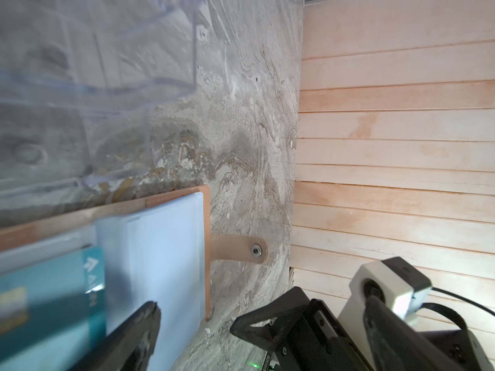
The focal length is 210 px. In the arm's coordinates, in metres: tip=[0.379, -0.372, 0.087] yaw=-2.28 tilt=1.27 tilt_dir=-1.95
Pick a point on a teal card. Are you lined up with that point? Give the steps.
Teal card: pixel (43, 288)
Going straight down, the gripper lands at: (154, 282)
Error right in the picture ≈ -0.045 m
Error up in the picture ≈ 0.025 m (measured in the arm's xy plane; from this camera angle, the point appears below the landing spot)
Picture right, in the arm's axes = (cos(yaw), sin(yaw)) = (cos(-2.28), sin(-2.28)) = (-0.651, -0.759)
Picture up, in the arm's axes = (-sin(yaw), cos(yaw)) = (0.759, -0.651)
Move = error right × picture right + error up × picture up = -0.045 × (-0.651, -0.759) + 0.025 × (0.759, -0.651) = (0.048, 0.018) m
New position = tip + move = (0.379, -0.372) + (0.048, 0.018) = (0.427, -0.354) m
Distance to move = √(0.048² + 0.018²) = 0.051 m
Lined up (within 0.02 m)? 0.051 ≥ 0.02, so no
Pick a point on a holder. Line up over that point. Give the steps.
Holder: pixel (169, 243)
Going straight down, the gripper lands at: (154, 282)
Error right in the picture ≈ 0.011 m
Error up in the picture ≈ 0.017 m
Picture right, in the arm's axes = (cos(yaw), sin(yaw)) = (cos(-2.28), sin(-2.28)) = (-0.651, -0.759)
Picture up, in the arm's axes = (-sin(yaw), cos(yaw)) = (0.759, -0.651)
Move = error right × picture right + error up × picture up = 0.011 × (-0.651, -0.759) + 0.017 × (0.759, -0.651) = (0.006, -0.019) m
New position = tip + move = (0.379, -0.372) + (0.006, -0.019) = (0.385, -0.391) m
Distance to move = √(0.006² + (-0.019)²) = 0.01992 m
Lined up already (within 0.02 m)? 0.01992 < 0.02, so yes
